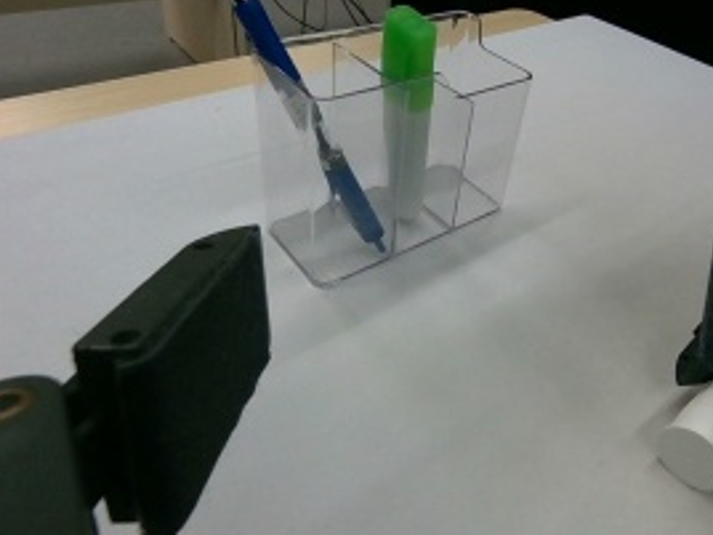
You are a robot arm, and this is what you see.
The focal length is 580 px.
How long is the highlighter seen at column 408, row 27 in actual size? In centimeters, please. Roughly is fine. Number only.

10

